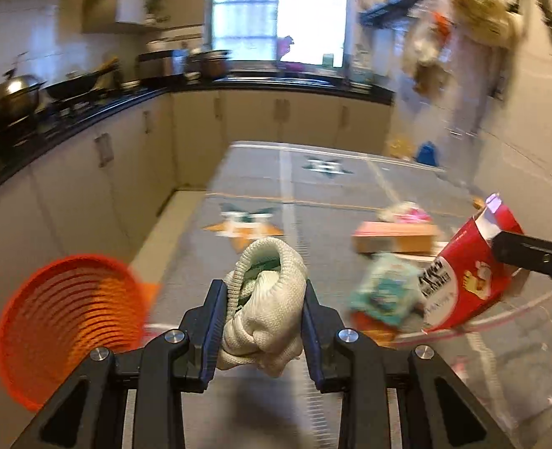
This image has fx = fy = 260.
(1) How far off is the surface at 199,102 from whoever took this picture? Report lengths in feet.
Solution: 4.7
(2) Tell me how far into the scene the surface at 313,308 sits, measured from the camera. Report lengths in feet.
Solution: 0.3
(3) Estimate the distance that separates the surface at 313,308 and the surface at 258,129. Report lengths in feet.
Solution: 5.2
